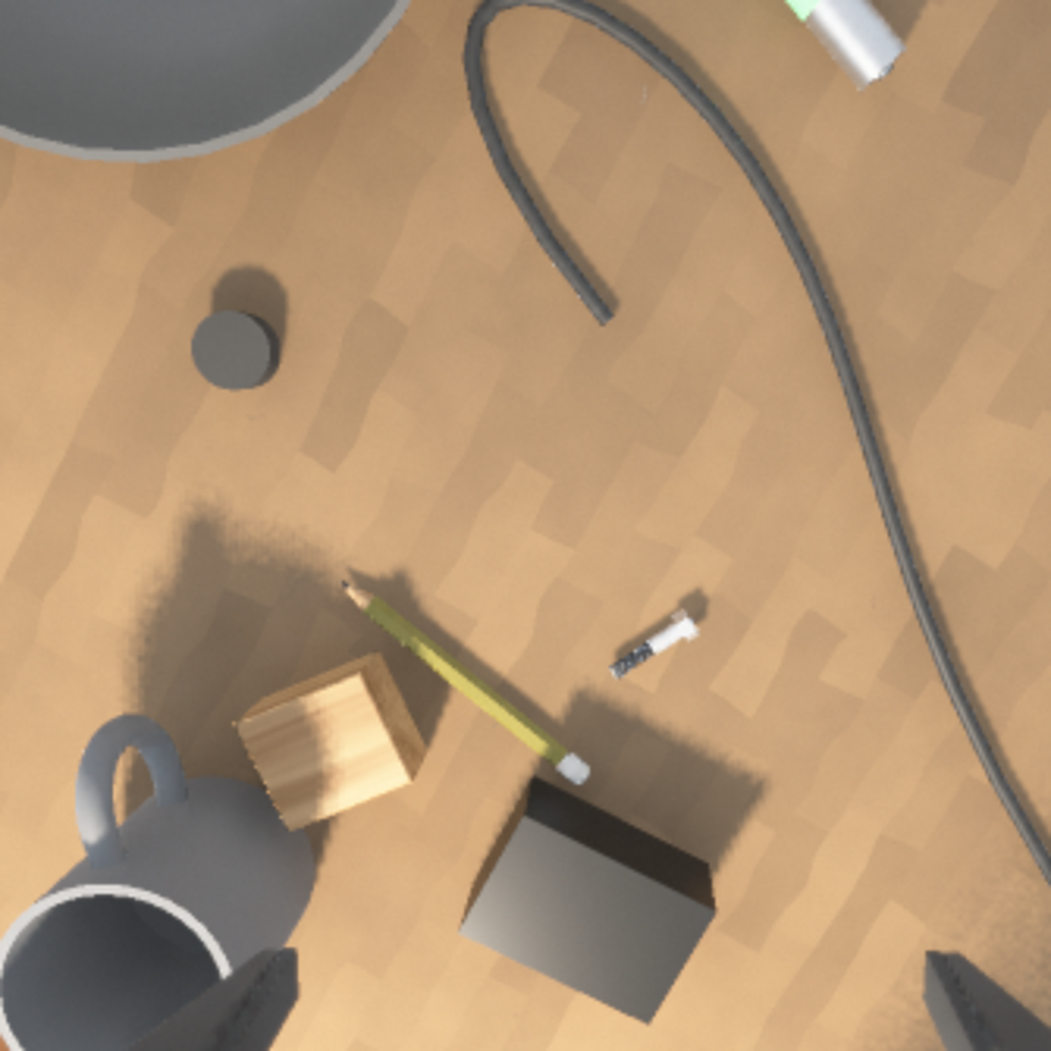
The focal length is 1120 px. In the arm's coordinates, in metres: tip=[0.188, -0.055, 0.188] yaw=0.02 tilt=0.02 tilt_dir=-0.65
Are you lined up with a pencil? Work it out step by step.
Pencil: at (469, 685)
Where the gripper would land: (620, 612)
Offset right in the image ≈ -0.051 m
Offset up in the image ≈ -0.024 m
Image right, in the arm's axes = (cos(yaw), sin(yaw)) = (cos(0.02), sin(0.02)) = (1.000, 0.020)
Image up, in the arm's axes = (-sin(yaw), cos(yaw)) = (-0.020, 1.000)
Move = offset right · image right + offset up · image up = -0.051 · (1.000, 0.020) + (-0.024) · (-0.020, 1.000) = (-0.051, -0.025) m
Target = tip + move = (0.188, -0.055) + (-0.051, -0.025) = (0.137, -0.080) m
Length of the move = √((-0.051)² + (-0.025)²) = 0.057 m
Lined up (within 0.02 m)? 0.057 ≥ 0.02, so no
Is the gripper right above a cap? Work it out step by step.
Cap: at (236, 349)
Where the gripper would land: (620, 612)
Offset right in the image ≈ -0.121 m
Offset up in the image ≈ 0.088 m
Image right, in the arm's axes = (cos(yaw), sin(yaw)) = (cos(0.02), sin(0.02)) = (1.000, 0.020)
Image up, in the arm's axes = (-sin(yaw), cos(yaw)) = (-0.020, 1.000)
Move = offset right · image right + offset up · image up = -0.121 · (1.000, 0.020) + 0.088 · (-0.020, 1.000) = (-0.123, 0.086) m
Target = tip + move = (0.188, -0.055) + (-0.123, 0.086) = (0.065, 0.031) m
Length of the move = √((-0.123)² + 0.086²) = 0.150 m
Lined up (within 0.02 m)? 0.150 ≥ 0.02, so no
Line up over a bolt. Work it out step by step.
Bolt: at (657, 644)
Where the gripper would land: (620, 612)
Offset right in the image ≈ 0.013 m
Offset up in the image ≈ -0.009 m
Image right, in the arm's axes = (cos(yaw), sin(yaw)) = (cos(0.02), sin(0.02)) = (1.000, 0.020)
Image up, in the arm's axes = (-sin(yaw), cos(yaw)) = (-0.020, 1.000)
Move = offset right · image right + offset up · image up = 0.013 · (1.000, 0.020) + (-0.009) · (-0.020, 1.000) = (0.013, -0.009) m
Target = tip + move = (0.188, -0.055) + (0.013, -0.009) = (0.201, -0.064) m
Length of the move = √(0.013² + (-0.009)²) = 0.016 m
Lined up before moving (within 0.02 m)? 0.016 < 0.02, so yes
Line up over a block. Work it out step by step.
Block: at (591, 901)
Where the gripper would land: (620, 612)
Offset right in the image ≈ -0.010 m
Offset up in the image ≈ -0.089 m
Image right, in the arm's axes = (cos(yaw), sin(yaw)) = (cos(0.02), sin(0.02)) = (1.000, 0.020)
Image up, in the arm's axes = (-sin(yaw), cos(yaw)) = (-0.020, 1.000)
Move = offset right · image right + offset up · image up = -0.010 · (1.000, 0.020) + (-0.089) · (-0.020, 1.000) = (-0.008, -0.089) m
Target = tip + move = (0.188, -0.055) + (-0.008, -0.089) = (0.180, -0.144) m
Length of the move = √((-0.008)² + (-0.089)²) = 0.089 m
Lined up before moving (within 0.02 m)? 0.089 ≥ 0.02, so no
